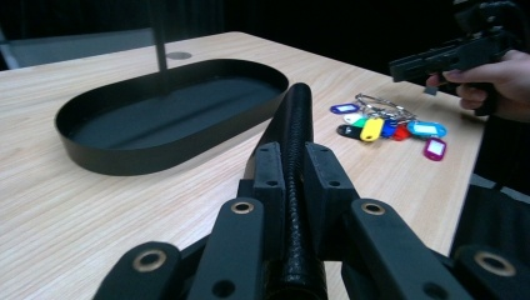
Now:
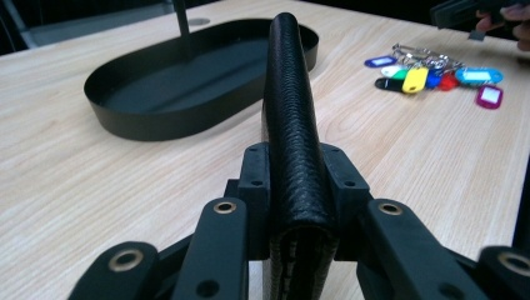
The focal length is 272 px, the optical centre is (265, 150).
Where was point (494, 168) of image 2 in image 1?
[431, 217]
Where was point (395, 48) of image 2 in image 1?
[358, 97]
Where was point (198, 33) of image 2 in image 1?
[176, 69]
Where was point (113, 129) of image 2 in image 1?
[79, 161]
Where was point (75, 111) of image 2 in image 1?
[42, 140]
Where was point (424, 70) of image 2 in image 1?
[380, 121]
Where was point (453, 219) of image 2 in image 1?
hidden
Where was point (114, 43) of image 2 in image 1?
[94, 70]
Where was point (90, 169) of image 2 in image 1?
[50, 201]
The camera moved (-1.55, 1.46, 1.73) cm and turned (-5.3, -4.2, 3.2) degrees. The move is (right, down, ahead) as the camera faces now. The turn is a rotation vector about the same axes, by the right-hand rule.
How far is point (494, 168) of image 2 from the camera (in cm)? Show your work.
Match in image 1: (431, 217)
Lens distortion: small
Without the rotation = (431, 217) rotated by (5.3, 4.2, -3.2) degrees = (459, 183)
Parallax in x = 459 − 494 = -35 px
Pixels from centre = 459 − 265 = 194 px
Depth = (focal length × move right − pixels from centre × move ahead) ÷ parallax = (272 × (-1.55) − 194 × 1.73) ÷ (-35) = (-421.6 − 335.62) ÷ (-35) = -757.22 ÷ (-35) = 21.6 cm
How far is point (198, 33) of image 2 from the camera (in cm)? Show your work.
Match in image 1: (176, 69)
Lens distortion: small
Without the rotation = (176, 69) rotated by (5.3, 4.2, -3.2) degrees = (190, 48)
Parallax in y = 48 − 33 = 15 px
Pixels from centre = 48 − 150 = -102 px
Depth = (focal length × move down − pixels from centre × move ahead) ÷ parallax = (272 × 1.46 − (-102) × 1.73) ÷ 15 = (397.12 − (-176.46)) ÷ 15 = 573.58 ÷ 15 = 38.2 cm
